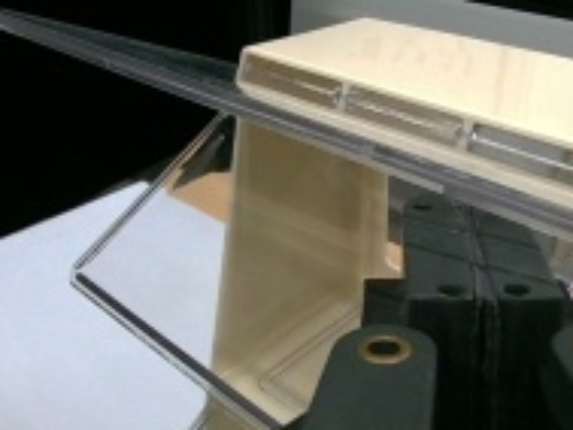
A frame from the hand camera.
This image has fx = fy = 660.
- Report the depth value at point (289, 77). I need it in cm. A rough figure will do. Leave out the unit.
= 21
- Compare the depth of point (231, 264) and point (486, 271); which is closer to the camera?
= point (486, 271)
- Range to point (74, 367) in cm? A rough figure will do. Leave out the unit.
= 47
